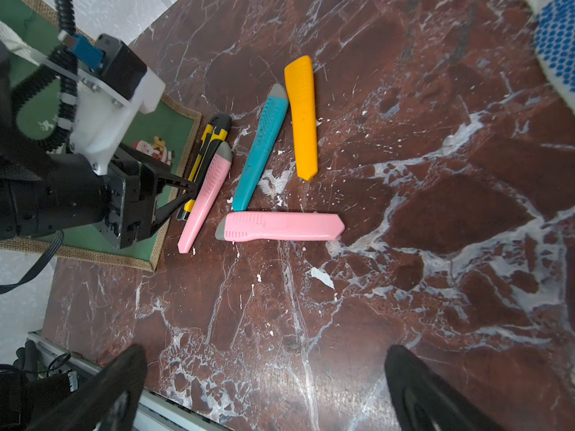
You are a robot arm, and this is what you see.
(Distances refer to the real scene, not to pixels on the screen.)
Report the point-to-point distance between pixel (271, 113) and pixel (173, 72). Approx. 11.9 inches
Report the point-to-point distance between pixel (52, 273) and pixel (111, 348). Approx. 16.9 inches
Report the point-to-point distance between pixel (231, 194) and pixel (545, 373). Approx. 12.0 inches
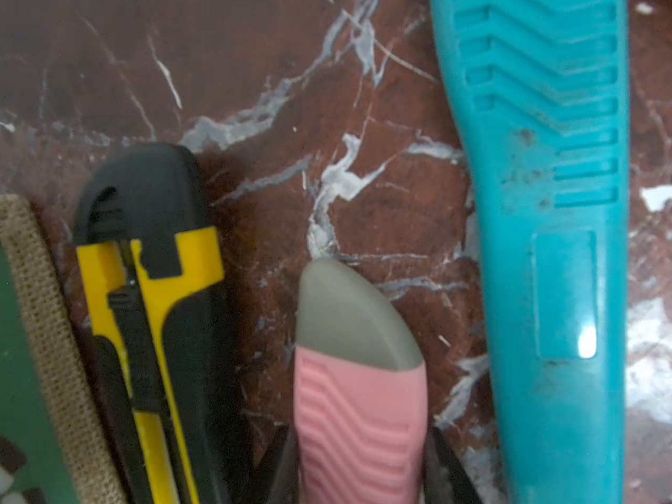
Report the point-to-point distance between pixel (347, 22) and pixel (46, 465). Approx. 6.3 inches
Report the point-to-point distance between pixel (30, 90) and pixel (37, 189). Approx. 1.1 inches
Report the point-to-point distance between pixel (242, 202) and pixel (190, 495). Approx. 3.0 inches
